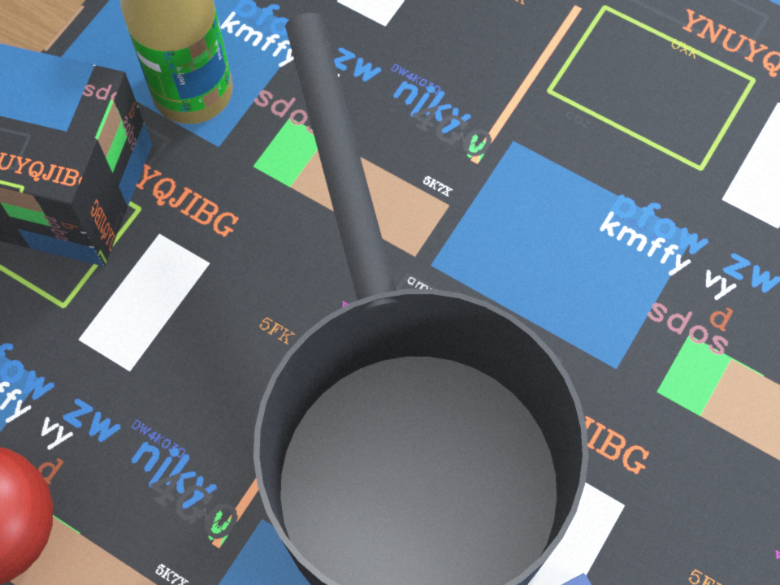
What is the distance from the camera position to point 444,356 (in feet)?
2.420

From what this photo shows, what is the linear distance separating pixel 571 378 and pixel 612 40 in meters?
0.244

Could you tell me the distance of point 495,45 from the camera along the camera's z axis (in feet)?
2.733

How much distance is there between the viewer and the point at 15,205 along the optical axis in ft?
2.348

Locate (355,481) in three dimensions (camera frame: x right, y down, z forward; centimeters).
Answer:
(-2.0, 10.9, 71.3)

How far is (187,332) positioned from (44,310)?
0.090m

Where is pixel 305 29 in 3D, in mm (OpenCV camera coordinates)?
(-47, -147, 692)

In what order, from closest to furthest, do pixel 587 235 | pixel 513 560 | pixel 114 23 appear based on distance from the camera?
pixel 513 560 → pixel 587 235 → pixel 114 23

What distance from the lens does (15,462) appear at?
2.190 ft

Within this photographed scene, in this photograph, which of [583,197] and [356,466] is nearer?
[356,466]

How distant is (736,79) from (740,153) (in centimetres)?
5.6

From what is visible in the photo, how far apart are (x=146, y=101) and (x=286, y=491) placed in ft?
0.928

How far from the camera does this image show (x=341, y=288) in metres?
0.765

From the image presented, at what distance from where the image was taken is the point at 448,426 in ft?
2.380

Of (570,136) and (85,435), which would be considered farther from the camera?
(570,136)

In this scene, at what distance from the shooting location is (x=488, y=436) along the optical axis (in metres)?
0.723

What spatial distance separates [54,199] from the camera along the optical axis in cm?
69.3

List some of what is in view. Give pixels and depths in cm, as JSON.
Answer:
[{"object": "pot", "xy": [410, 409], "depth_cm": 73.0}]
